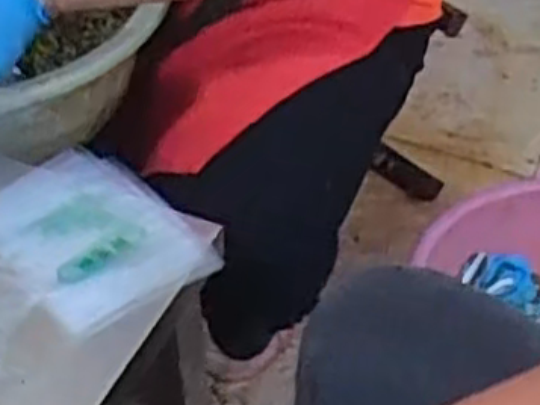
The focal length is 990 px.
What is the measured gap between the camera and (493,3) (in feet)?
5.50

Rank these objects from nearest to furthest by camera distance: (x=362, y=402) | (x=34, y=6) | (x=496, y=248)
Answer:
(x=362, y=402)
(x=34, y=6)
(x=496, y=248)

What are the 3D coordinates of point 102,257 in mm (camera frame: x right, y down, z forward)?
(-107, 35, 630)

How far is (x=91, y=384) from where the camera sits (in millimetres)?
571

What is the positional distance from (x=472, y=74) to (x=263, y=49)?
0.75 m

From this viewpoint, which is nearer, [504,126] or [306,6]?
[306,6]

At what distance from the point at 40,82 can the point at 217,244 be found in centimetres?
21.3

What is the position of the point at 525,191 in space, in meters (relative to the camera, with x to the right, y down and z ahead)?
(0.292, -0.013, 1.150)

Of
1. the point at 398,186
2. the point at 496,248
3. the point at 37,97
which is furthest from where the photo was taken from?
the point at 398,186

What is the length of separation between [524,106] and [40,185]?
0.99 meters

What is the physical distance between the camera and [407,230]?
1313mm

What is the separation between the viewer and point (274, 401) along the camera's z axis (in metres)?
1.11

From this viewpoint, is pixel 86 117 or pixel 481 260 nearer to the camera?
pixel 86 117

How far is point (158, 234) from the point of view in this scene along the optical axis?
63.6cm

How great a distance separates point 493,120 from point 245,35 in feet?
2.24

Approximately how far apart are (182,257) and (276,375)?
0.51 m

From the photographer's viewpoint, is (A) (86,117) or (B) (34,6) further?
(A) (86,117)

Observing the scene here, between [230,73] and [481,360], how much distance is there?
41.2 cm

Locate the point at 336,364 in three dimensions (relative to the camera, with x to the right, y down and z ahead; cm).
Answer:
(3.6, 8.9, 54.4)

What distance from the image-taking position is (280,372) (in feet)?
3.63

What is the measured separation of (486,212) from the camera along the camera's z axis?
1.15m

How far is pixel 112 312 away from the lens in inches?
23.54

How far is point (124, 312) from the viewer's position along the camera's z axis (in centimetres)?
59.7
